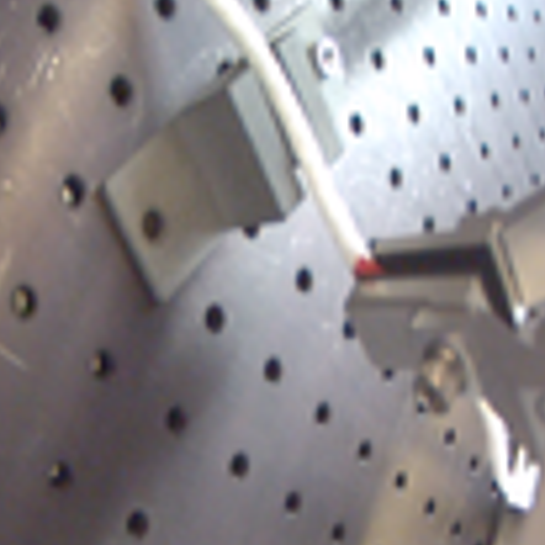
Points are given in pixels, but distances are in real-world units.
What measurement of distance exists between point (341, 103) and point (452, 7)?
8.7 centimetres

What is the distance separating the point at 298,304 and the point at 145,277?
55mm

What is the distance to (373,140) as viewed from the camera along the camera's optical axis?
0.662 ft

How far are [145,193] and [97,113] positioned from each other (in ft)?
0.067

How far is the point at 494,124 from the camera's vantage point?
0.257 m

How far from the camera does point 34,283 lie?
0.420 feet

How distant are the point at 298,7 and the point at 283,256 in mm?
64

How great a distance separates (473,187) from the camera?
0.243 m

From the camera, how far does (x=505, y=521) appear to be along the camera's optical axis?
0.255 meters

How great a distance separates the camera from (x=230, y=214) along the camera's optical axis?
0.500 feet

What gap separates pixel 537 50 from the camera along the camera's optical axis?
290 millimetres

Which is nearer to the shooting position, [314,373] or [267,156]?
[267,156]

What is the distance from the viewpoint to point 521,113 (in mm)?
274

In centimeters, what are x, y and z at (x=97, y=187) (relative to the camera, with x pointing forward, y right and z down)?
(13.8, -4.5, -1.7)

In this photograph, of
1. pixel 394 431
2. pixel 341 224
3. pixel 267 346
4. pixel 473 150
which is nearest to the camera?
pixel 341 224

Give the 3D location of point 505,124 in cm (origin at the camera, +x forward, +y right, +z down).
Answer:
(26.3, 11.8, -5.7)

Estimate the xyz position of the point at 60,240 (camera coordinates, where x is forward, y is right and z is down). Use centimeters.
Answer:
(13.2, -5.3, -0.6)

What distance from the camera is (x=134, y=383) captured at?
14.5 centimetres

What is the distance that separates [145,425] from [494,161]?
194 millimetres

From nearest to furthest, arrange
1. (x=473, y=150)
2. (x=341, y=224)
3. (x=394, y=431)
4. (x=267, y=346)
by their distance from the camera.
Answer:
(x=341, y=224), (x=267, y=346), (x=394, y=431), (x=473, y=150)

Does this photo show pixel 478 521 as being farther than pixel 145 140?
Yes

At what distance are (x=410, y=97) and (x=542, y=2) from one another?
15.3 cm

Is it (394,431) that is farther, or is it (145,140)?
(394,431)
